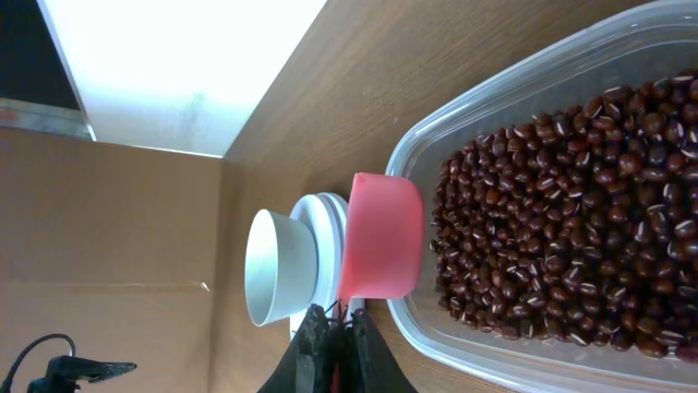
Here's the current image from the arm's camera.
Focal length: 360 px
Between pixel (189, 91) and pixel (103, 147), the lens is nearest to pixel (189, 91).
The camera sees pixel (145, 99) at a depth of 80.0 cm.
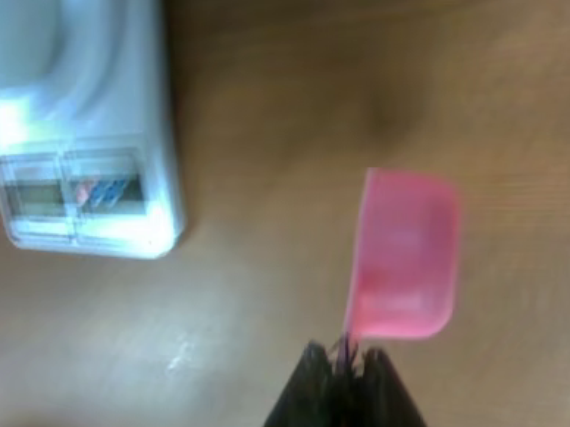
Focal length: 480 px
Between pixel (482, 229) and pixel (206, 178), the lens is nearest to pixel (482, 229).
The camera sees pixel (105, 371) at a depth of 35.5 cm.
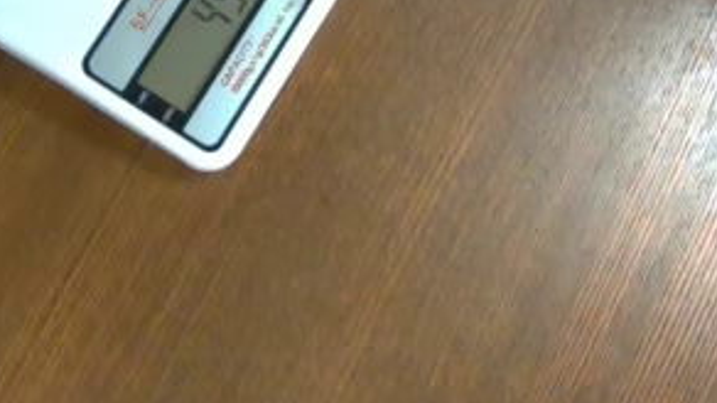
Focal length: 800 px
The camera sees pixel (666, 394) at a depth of 31.2 cm.
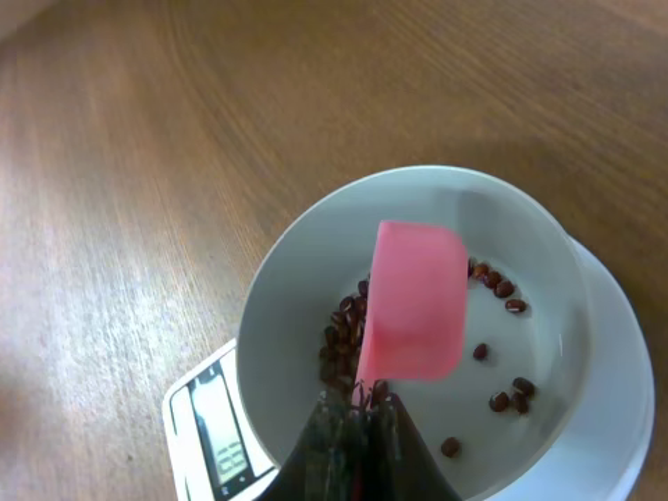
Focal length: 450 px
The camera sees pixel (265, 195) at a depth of 32.8 cm.
